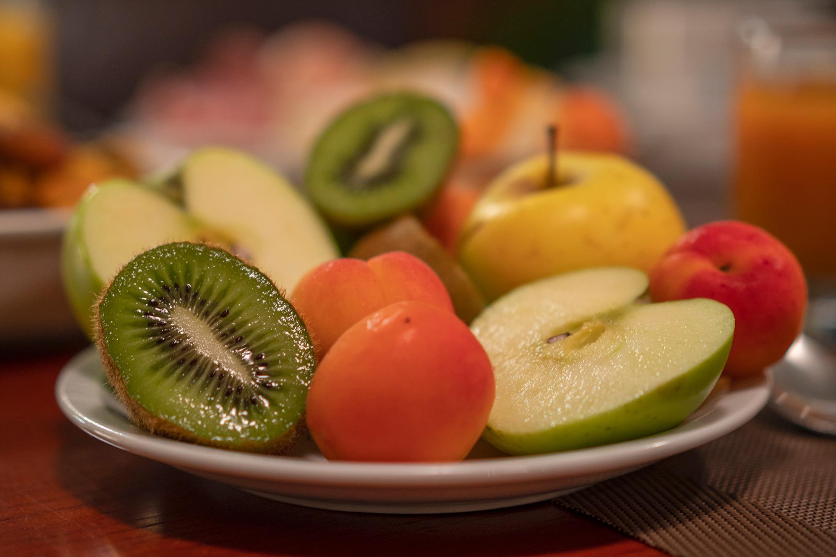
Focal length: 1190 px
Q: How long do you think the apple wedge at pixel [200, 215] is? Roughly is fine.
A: approximately 8 centimeters
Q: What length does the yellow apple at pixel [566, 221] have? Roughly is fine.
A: approximately 7 centimeters
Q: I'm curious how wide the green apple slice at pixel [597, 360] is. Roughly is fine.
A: approximately 6 centimeters
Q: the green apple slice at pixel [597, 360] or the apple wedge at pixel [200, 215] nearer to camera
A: the green apple slice
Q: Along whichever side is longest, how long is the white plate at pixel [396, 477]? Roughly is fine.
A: approximately 17 centimeters
